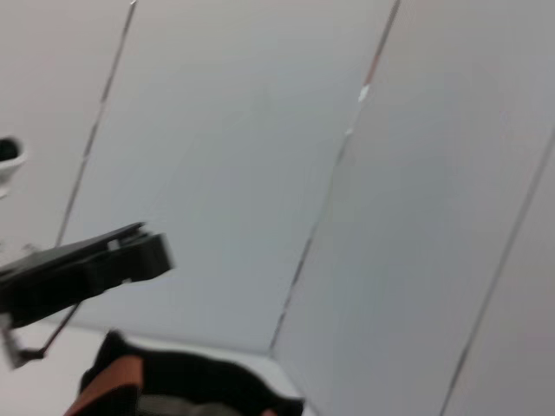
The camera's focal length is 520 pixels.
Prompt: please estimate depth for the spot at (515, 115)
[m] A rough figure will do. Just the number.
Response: 0.62

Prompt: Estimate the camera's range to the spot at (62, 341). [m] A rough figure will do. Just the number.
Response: 0.76

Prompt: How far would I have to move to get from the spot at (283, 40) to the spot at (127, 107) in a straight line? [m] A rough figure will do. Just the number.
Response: 0.26

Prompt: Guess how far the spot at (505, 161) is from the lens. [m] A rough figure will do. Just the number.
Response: 0.62

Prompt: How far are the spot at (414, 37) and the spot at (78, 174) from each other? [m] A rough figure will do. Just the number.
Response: 0.56

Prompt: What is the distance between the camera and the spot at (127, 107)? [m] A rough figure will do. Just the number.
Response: 0.78

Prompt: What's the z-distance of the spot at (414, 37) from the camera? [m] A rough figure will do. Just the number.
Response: 0.83

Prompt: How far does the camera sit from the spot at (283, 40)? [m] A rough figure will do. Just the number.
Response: 0.84

